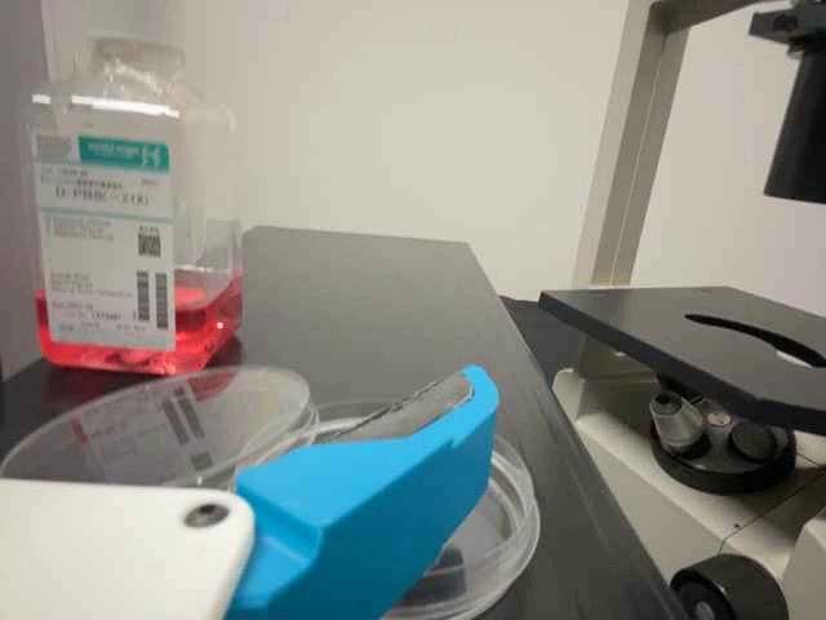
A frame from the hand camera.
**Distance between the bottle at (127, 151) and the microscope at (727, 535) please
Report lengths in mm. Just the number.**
342

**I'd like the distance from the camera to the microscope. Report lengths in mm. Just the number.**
297

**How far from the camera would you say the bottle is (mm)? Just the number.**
234

